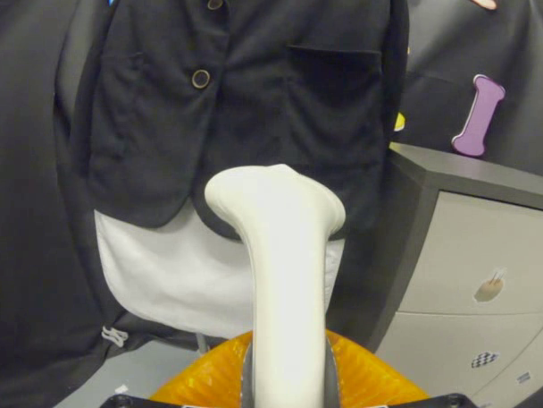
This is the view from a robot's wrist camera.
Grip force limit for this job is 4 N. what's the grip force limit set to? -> 4 N
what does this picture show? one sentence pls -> A wrist or gripper camera view of a dark buttoned jacket with white fabric below it, next to a grey cabinet, with a pale gripper part and orange pieces in the foreground.
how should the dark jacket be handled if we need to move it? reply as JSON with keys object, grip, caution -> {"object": "dark jacket", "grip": "pinch a fold of the fabric gently", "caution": "avoid pulling on the buttons or snagging the pocket"}
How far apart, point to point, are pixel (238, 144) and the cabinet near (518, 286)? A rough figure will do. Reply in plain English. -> The distance of pixel (238, 144) from the cabinet near (518, 286) is about 39 centimetres.
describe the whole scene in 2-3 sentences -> A dark jacket with round buttons and a pocket is in front of black fabric, with a piece of white fabric showing below its hem. On the right is a grey cabinet with small stickers on its front, and a purple shape is on the dark backdrop above it. A pale gripper part with orange pieces on either side fills the bottom middle of the view.
